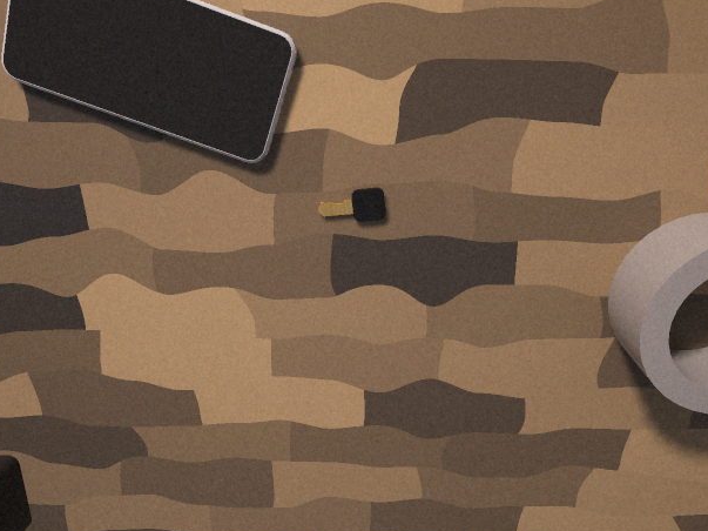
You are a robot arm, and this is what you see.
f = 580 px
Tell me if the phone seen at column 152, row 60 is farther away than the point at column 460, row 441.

nope

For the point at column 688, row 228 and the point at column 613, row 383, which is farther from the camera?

the point at column 613, row 383

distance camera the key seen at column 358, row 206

~0.344 meters

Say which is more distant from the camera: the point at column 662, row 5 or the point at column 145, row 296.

the point at column 145, row 296

